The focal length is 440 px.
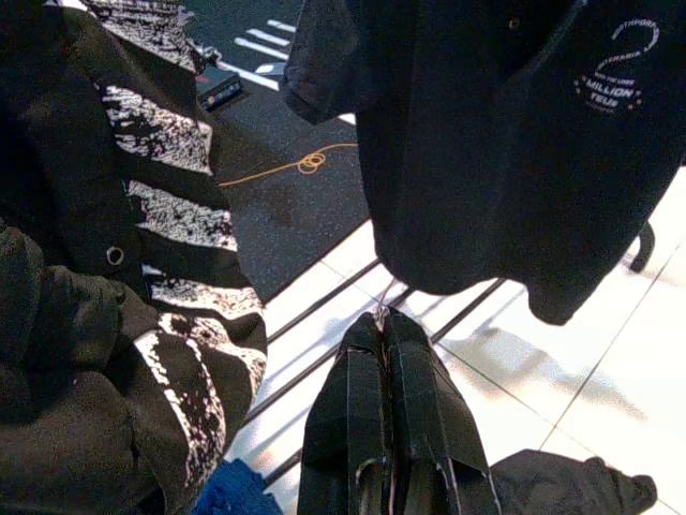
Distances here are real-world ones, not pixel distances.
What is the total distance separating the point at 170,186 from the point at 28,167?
8.4cm

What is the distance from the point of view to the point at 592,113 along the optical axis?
45.9 cm

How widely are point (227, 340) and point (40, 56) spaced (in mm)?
209

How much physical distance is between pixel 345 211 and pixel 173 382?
95.0 centimetres

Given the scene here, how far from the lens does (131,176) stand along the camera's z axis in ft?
0.920

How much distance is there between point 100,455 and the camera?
176 mm

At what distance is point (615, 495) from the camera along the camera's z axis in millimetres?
648

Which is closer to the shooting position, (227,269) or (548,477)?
(227,269)

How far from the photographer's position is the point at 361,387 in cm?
7.6

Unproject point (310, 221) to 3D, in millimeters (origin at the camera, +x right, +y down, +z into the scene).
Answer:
(-89, -90, 1154)

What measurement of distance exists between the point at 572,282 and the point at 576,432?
0.893 ft

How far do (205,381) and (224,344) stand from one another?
0.183 ft

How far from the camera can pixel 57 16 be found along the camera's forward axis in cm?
21.8

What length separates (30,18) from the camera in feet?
0.678

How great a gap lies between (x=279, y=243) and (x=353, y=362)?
3.456 ft

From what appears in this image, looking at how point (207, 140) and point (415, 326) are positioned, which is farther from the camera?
point (207, 140)

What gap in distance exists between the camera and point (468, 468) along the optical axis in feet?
0.213

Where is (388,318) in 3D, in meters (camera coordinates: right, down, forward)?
(0.010, 0.014, 0.096)

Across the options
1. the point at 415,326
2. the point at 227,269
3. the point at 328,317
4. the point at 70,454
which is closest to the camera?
the point at 415,326

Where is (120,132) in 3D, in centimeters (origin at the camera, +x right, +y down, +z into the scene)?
(-13.4, -7.4, 26.0)

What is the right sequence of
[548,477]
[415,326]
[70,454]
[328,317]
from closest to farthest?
[415,326] → [70,454] → [548,477] → [328,317]

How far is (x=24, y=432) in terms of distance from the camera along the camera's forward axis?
158mm

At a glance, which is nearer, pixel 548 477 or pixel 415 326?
pixel 415 326
